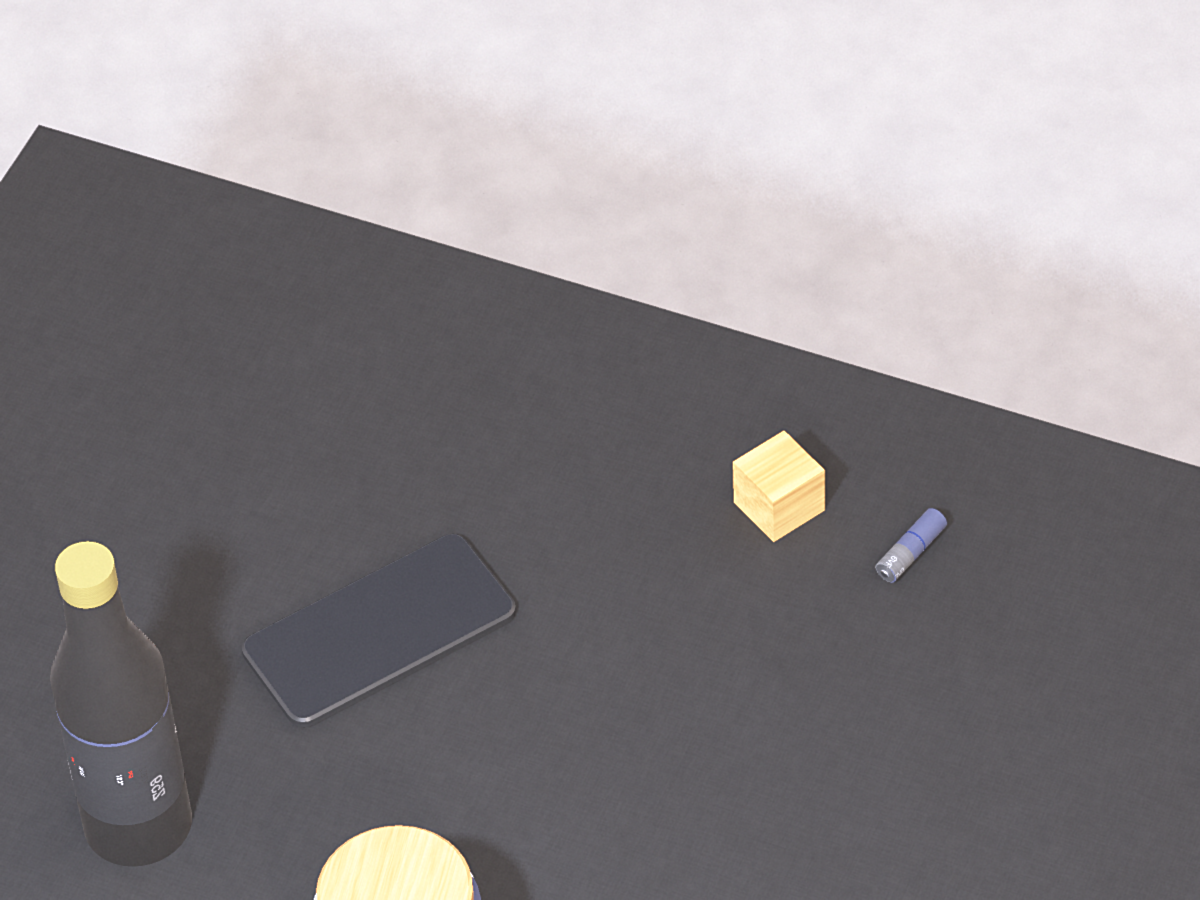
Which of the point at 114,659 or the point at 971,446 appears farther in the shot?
the point at 971,446

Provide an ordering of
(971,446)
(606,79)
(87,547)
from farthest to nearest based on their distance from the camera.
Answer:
(606,79) > (971,446) > (87,547)

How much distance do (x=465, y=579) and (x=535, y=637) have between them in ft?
0.178

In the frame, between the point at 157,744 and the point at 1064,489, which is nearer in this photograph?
the point at 157,744

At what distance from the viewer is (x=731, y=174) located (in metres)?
4.054

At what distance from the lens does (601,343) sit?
2.721 meters

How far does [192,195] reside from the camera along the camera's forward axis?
2.808 meters

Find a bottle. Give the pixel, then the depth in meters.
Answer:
(116,718), 2.392 meters

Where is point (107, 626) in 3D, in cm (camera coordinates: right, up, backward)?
(-25.3, -9.1, -235.8)

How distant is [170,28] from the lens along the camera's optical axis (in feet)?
13.763

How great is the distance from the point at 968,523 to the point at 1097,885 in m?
0.256

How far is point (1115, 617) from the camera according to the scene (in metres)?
2.579

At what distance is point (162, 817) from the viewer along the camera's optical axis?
8.117 feet

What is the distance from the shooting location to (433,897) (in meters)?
2.365

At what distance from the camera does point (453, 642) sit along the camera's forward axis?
2576 mm

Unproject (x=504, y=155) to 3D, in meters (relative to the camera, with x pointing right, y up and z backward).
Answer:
(-0.085, 0.262, -4.079)

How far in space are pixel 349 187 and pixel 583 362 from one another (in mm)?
1379

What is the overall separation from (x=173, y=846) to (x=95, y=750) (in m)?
0.108
